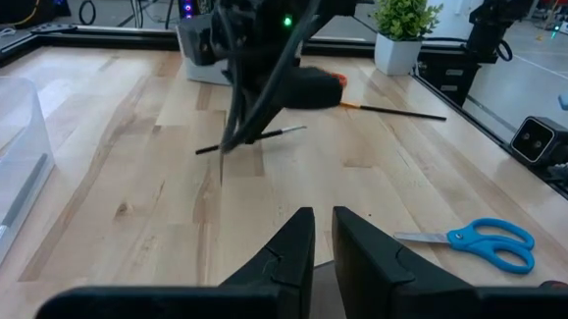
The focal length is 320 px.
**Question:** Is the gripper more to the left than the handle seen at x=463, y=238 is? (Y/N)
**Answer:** Y

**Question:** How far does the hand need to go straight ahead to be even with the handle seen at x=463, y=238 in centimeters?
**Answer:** about 12.9 cm

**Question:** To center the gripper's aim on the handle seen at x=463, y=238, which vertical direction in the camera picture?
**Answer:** down

